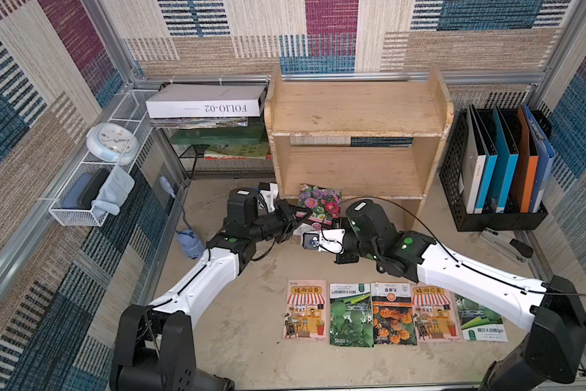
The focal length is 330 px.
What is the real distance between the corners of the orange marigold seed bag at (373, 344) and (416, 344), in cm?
11.0
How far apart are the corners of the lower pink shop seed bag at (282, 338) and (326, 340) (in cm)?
11.6
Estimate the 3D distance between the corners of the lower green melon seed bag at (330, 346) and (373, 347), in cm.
11.1
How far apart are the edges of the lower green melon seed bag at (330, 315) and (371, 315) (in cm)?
11.3
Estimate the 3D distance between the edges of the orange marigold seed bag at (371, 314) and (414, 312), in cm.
11.8
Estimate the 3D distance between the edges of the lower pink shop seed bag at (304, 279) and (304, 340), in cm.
16.6
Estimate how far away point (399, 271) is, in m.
0.57
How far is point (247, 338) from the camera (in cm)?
86.1
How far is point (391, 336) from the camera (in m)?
0.85
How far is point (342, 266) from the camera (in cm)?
71.0
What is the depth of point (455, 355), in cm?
83.4
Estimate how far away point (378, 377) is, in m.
0.80
